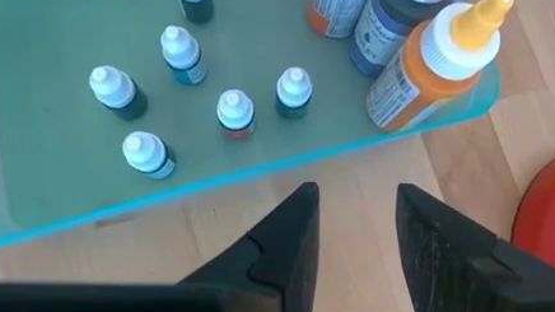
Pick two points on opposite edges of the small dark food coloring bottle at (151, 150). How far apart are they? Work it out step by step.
Real size ≈ 1.6 cm
Opposite edges: (135, 167), (161, 141)
Size in the image = sqrt((161 - 135)^2 + (167 - 141)^2) = 37 px
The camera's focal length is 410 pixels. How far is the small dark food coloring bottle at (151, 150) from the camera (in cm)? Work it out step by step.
Depth = focal length * real size / size in the image = 410 * 1.6 / 37 = 17.7 cm
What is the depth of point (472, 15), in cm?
14.5
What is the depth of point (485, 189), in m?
0.247
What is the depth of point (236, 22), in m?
0.249
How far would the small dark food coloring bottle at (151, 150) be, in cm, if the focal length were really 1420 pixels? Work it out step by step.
Depth = focal length * real size / size in the image = 1420 * 1.6 / 37 = 61.4 cm
